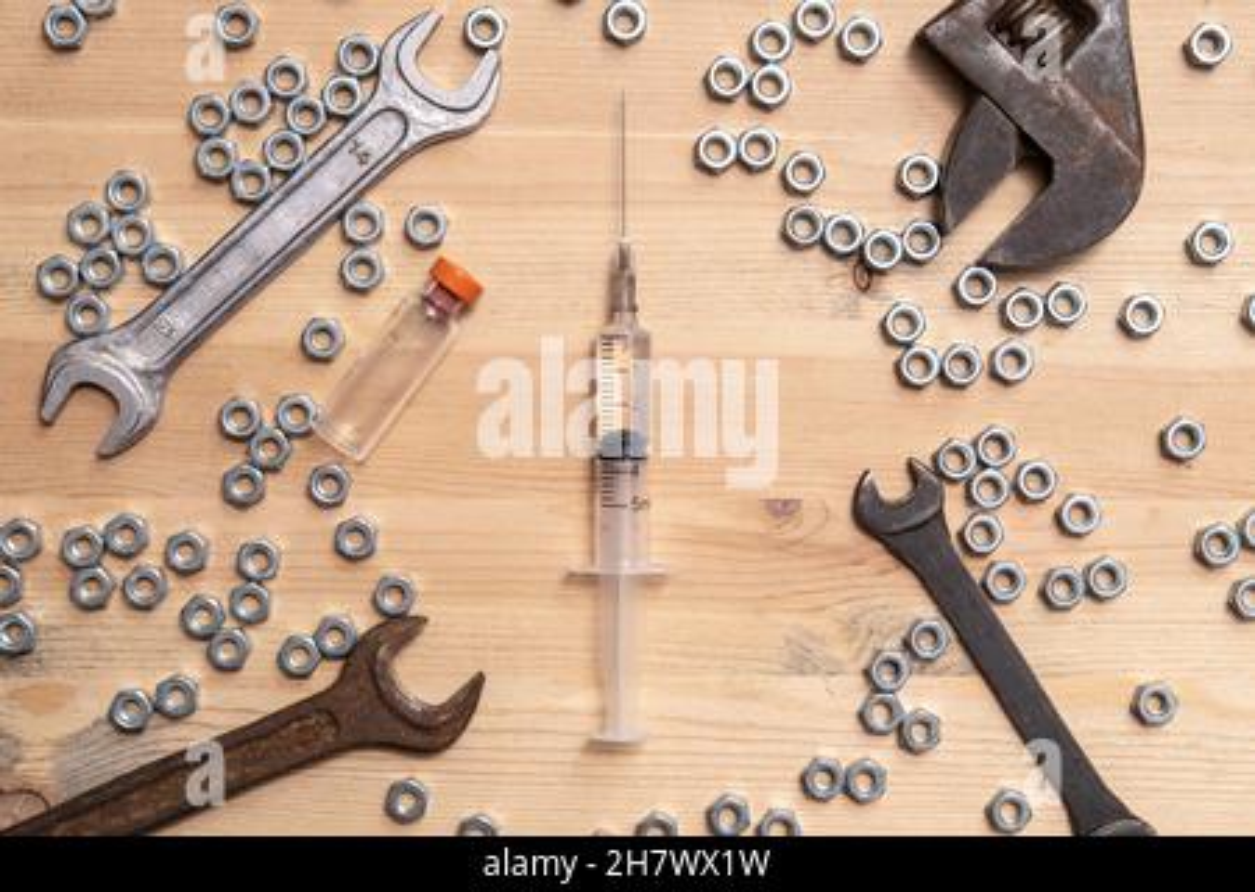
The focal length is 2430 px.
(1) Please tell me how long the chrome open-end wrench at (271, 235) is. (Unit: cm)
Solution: approx. 14.3 cm
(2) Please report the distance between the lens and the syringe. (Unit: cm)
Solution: approx. 60.2 cm
